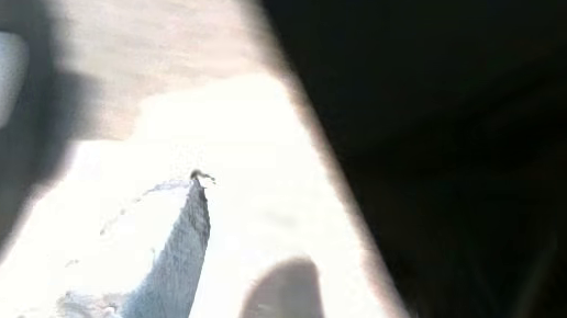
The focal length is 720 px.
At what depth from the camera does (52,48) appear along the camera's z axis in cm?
18.6

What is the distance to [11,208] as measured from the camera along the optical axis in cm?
17.7

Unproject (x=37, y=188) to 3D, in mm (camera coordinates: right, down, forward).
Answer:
(-55, 7, 176)

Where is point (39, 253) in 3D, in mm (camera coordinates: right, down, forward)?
(-53, 22, 170)

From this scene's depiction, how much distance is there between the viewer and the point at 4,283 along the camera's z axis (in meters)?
0.17

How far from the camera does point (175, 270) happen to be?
81 millimetres

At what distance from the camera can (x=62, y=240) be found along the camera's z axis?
0.17 m

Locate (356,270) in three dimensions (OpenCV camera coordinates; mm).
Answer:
(15, 22, 141)

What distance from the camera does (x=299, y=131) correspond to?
0.16 metres

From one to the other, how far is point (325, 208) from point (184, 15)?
0.06 m

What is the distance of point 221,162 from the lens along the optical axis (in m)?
0.16

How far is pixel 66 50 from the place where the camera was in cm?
18.7

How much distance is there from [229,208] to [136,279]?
0.08 m

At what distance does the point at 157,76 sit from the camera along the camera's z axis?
0.17m
